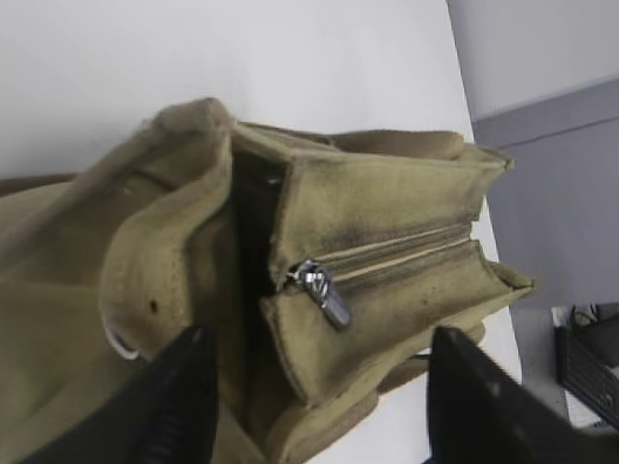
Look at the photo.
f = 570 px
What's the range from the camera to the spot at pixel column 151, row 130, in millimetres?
About 158 millimetres.

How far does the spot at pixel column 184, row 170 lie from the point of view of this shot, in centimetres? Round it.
Maybe 17 centimetres.

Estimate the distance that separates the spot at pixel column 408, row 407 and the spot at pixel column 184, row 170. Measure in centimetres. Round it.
Somewhere around 46 centimetres.

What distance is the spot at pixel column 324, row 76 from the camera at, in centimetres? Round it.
Maybe 56 centimetres.

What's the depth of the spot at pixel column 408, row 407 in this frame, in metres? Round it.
The spot at pixel column 408, row 407 sits about 0.56 metres away.

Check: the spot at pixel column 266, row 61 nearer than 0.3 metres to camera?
no

